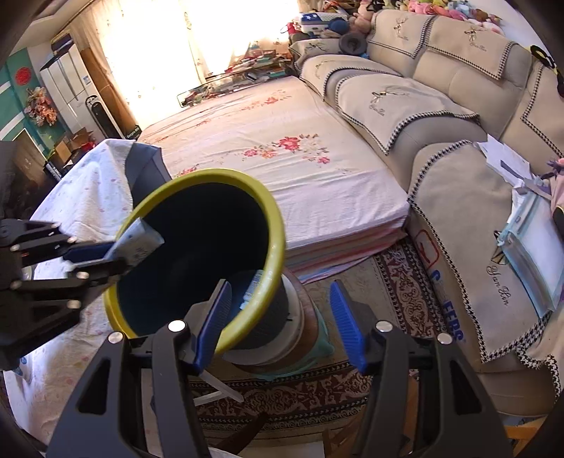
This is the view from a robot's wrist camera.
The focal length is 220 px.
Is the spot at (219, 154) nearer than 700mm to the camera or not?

no

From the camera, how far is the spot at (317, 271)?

836mm

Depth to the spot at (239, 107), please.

1552mm

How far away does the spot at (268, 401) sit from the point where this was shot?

605mm

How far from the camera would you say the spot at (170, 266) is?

311mm

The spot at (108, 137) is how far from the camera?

1665mm

